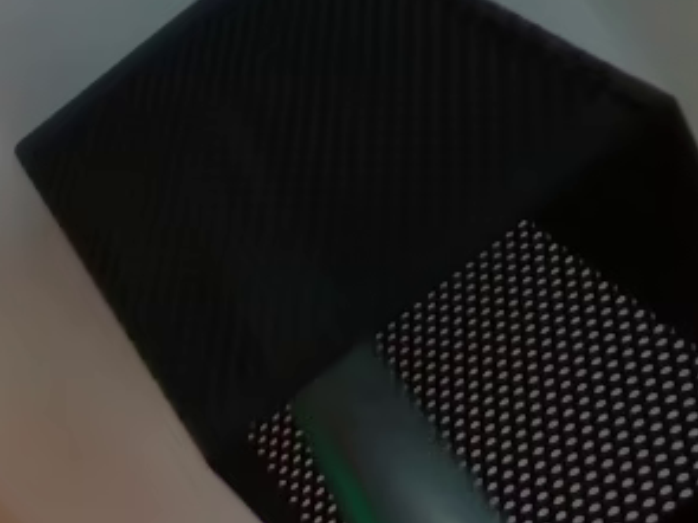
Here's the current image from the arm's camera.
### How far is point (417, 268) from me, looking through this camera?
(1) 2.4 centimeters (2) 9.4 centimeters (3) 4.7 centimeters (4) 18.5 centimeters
4

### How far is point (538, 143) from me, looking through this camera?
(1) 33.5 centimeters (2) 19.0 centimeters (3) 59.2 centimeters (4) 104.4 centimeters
2

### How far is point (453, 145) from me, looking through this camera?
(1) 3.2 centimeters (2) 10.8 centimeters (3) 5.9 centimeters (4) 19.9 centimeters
4

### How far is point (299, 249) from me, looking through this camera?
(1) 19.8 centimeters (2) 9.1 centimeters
1

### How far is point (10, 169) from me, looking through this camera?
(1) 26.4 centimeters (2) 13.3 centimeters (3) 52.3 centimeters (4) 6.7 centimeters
1

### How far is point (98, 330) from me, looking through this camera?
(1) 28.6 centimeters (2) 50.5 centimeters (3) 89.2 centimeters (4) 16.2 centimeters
1

